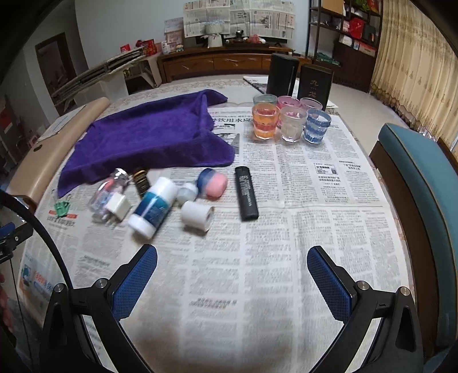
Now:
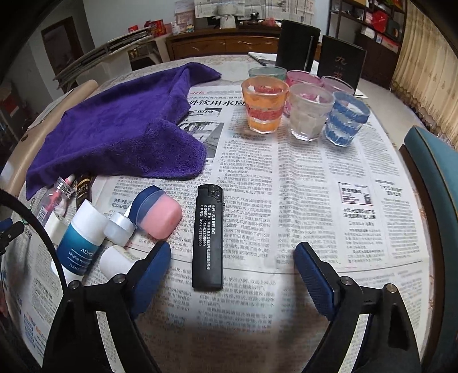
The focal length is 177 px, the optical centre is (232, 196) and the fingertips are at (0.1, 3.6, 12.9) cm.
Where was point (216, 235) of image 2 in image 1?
[251, 190]
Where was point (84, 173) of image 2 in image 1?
[138, 167]
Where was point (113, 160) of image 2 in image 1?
[169, 156]
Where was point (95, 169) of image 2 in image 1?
[149, 163]
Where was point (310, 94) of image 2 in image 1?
[292, 112]
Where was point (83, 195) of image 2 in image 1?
[143, 181]
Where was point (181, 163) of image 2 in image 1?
[220, 157]
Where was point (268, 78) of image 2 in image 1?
[266, 104]
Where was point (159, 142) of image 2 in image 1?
[206, 144]
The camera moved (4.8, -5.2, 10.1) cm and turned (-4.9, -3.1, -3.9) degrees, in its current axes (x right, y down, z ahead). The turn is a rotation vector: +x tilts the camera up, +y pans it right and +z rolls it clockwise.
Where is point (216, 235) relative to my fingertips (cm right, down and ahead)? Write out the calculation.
In image 1: (251, 190)
Lens distortion: small
Corrected for the turn = (251, 190) rotated by (4.9, 3.1, 3.9) degrees = (262, 176)
Disparity in y = 176 − 235 = -59 px
Pixels from centre = 176 − 196 = -20 px
Depth = (focal length × move down − pixels from centre × move ahead) / disparity = (177 × (-5.2) − (-20) × 10.1) / (-59) = (-920.4 − (-202)) / (-59) = -718.4 / (-59) = 12.2 cm
Right of the camera = (x − centre x) × depth / focal length = (216 − 232) × 12.2 / 177 = -1.1 cm
Down from the camera = (y − centre y) × depth / focal length = (235 − 196) × 12.2 / 177 = 2.7 cm
Offset = (right, down, depth) − fingertips = (-1.1, 2.7, 12.2) − (0.1, 3.6, 12.9) = (-1.2, -0.9, -0.7) cm
Between the fingers? maybe
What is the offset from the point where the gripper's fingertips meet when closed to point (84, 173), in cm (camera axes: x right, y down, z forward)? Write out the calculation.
In image 1: (138, 167)
Lens distortion: too large to triangulate
Depth by eye ≈ 16.2 cm
Right of the camera ≈ -18.5 cm
Down from the camera ≈ -2.8 cm
Offset = (right, down, depth) − fingertips = (-18.5, -2.8, 16.2) − (0.1, 3.6, 12.9) = (-18.6, -6.4, 3.3) cm
Between the fingers? no
